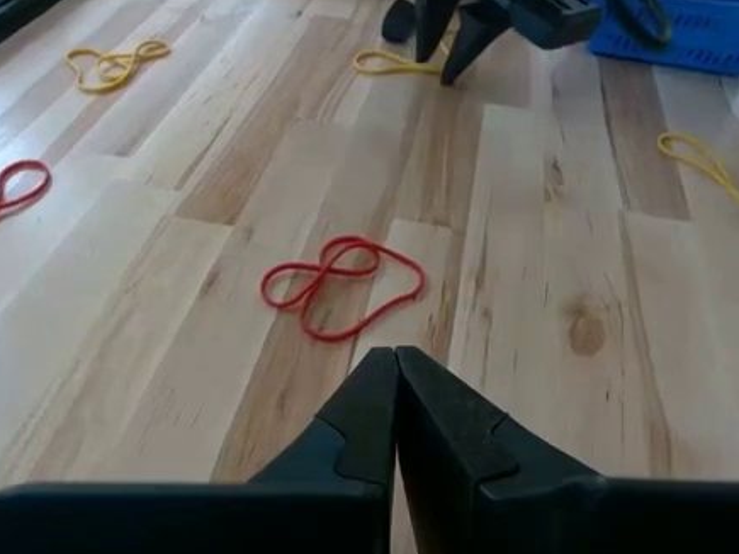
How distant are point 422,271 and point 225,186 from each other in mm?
136

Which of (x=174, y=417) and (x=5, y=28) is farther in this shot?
(x=5, y=28)

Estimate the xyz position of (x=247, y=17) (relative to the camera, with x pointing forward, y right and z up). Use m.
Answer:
(0.498, -0.112, 0.237)

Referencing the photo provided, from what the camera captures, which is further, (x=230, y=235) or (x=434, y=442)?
(x=230, y=235)

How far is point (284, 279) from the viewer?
29.1 cm

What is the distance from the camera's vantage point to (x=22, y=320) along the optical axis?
265mm

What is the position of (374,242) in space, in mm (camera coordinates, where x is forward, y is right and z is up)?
(313, 3, 20)

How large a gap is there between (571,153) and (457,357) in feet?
0.627

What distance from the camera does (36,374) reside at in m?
0.246

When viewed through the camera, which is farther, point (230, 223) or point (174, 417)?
point (230, 223)

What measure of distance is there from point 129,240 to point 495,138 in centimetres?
24.9

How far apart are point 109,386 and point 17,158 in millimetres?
200

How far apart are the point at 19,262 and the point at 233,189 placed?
125mm

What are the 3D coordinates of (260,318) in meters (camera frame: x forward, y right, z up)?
(0.273, -0.054, -0.021)

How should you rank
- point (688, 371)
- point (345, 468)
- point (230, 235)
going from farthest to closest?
1. point (230, 235)
2. point (688, 371)
3. point (345, 468)

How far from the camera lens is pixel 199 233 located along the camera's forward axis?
0.311 metres

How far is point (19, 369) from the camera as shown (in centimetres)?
24.7

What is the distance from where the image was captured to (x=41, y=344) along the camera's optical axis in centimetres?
25.7

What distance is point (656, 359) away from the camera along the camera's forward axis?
0.268 m

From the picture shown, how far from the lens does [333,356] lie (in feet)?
0.858

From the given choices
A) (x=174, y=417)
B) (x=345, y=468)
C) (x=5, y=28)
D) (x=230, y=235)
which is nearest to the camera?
(x=345, y=468)

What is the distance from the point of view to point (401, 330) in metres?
0.273

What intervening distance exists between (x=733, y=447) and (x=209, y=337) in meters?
0.239
